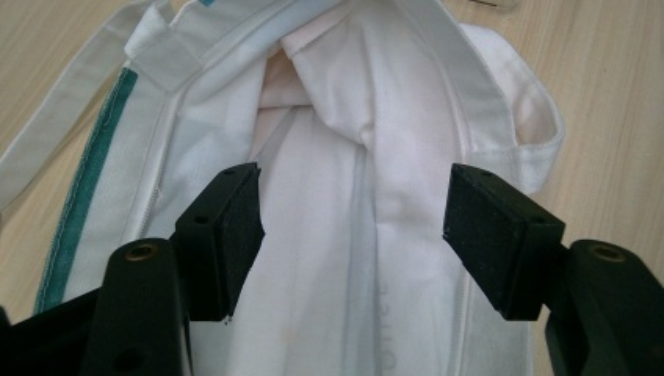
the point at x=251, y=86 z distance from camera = 207 millimeters.
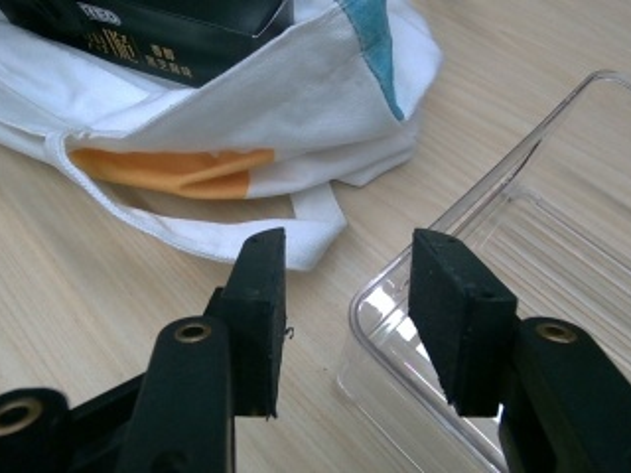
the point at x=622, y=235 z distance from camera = 226 millimeters.
